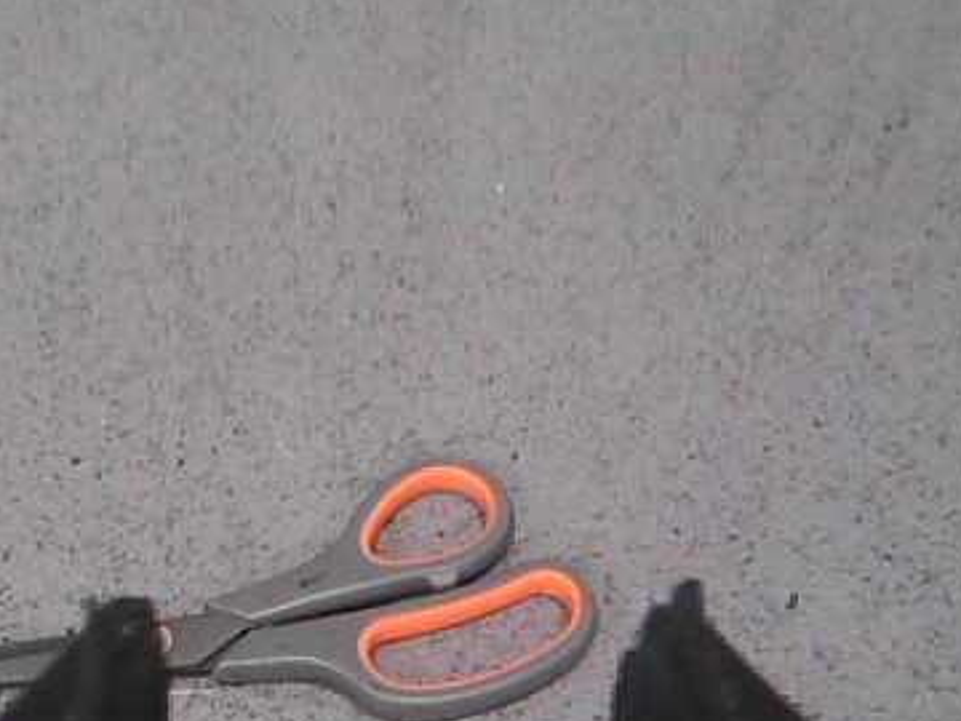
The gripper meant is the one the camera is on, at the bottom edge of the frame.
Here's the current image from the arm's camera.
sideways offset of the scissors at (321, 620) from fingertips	Left: 0.7 inches
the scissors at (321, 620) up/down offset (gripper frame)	Down: 5.0 inches
